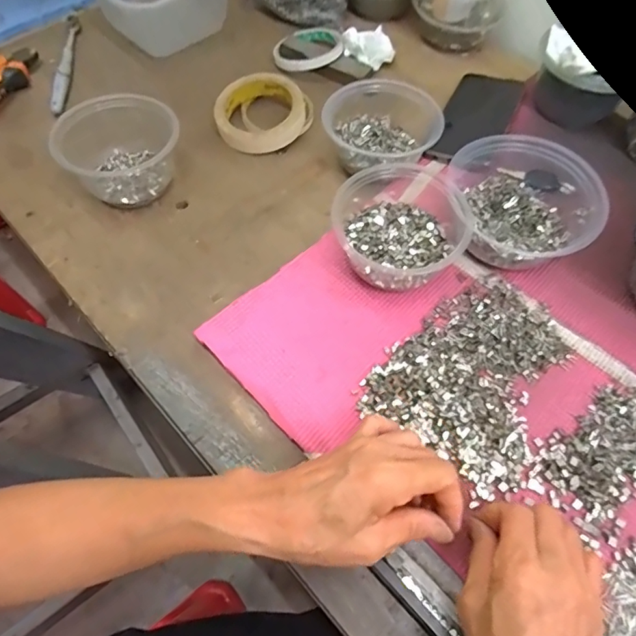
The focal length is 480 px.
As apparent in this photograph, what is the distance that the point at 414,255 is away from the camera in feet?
1.401

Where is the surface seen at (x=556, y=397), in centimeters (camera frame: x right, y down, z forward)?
(19.3, 6.4, 39.1)

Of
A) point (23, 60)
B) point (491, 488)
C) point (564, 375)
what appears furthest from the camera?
point (23, 60)

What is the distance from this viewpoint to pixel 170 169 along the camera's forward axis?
507 millimetres

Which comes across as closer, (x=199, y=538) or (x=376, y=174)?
(x=199, y=538)

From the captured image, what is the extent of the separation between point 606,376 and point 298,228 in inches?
11.89

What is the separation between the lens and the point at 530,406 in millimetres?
387

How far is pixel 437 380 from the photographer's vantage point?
38.1 centimetres

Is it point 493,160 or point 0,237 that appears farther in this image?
point 0,237

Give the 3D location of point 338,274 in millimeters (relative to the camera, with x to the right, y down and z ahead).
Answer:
(19, -40, 447)

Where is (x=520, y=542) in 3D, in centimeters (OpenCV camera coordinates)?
(11.5, 12.7, 27.6)

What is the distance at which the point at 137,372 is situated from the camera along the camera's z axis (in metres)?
0.407

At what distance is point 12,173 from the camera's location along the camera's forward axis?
20.44 inches

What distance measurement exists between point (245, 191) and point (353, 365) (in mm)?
229

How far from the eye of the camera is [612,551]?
1.098ft

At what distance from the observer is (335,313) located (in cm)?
42.8

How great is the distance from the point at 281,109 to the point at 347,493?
0.461 meters

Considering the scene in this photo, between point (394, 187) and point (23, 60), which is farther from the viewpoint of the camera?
point (23, 60)

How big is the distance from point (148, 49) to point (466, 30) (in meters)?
0.391

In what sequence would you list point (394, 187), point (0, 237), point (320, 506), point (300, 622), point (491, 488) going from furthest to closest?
point (0, 237) → point (394, 187) → point (300, 622) → point (491, 488) → point (320, 506)

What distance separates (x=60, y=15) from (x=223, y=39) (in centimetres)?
21.4

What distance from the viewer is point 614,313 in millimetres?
434

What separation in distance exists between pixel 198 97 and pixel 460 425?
484mm
